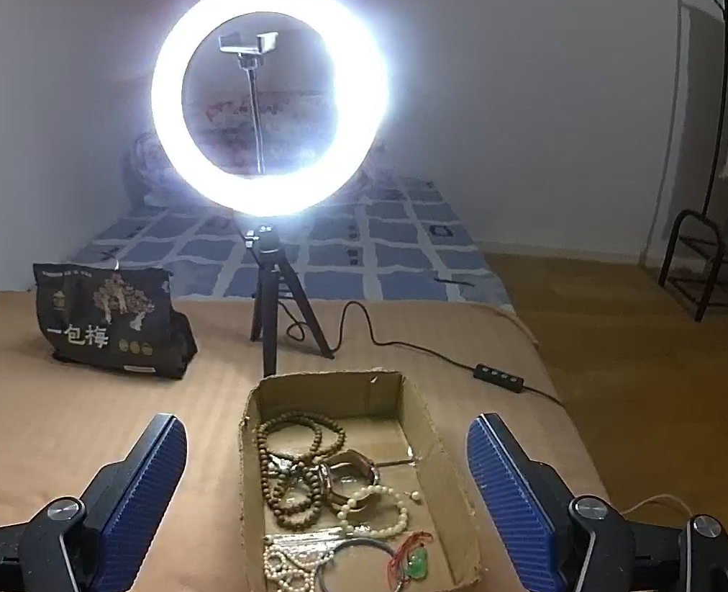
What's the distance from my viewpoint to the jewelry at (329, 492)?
37 centimetres
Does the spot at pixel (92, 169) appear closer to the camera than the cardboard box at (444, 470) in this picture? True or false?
false
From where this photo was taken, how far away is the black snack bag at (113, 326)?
51 centimetres
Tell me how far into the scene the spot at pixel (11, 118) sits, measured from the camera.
64 centimetres
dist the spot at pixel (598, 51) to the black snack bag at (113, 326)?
194 centimetres
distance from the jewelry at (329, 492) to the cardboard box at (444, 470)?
11 centimetres
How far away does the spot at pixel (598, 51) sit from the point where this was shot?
146 centimetres
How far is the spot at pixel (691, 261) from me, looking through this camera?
186 centimetres
